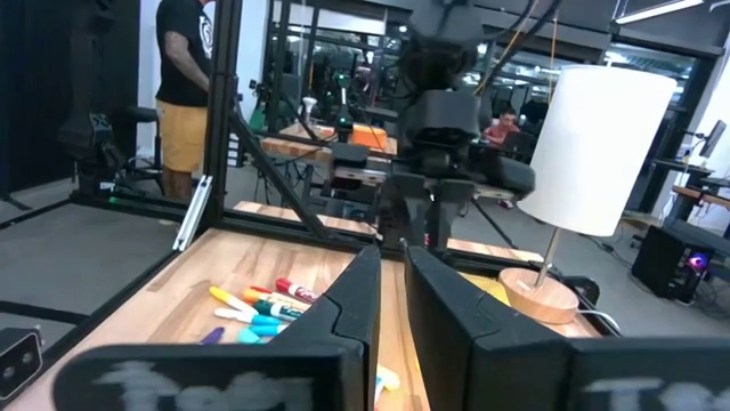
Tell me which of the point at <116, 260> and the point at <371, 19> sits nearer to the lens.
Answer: The point at <116, 260> is closer to the camera.
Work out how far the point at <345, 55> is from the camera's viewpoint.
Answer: Approximately 3.54 meters.
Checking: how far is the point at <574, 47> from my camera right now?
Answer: Estimated at 4.23 meters.
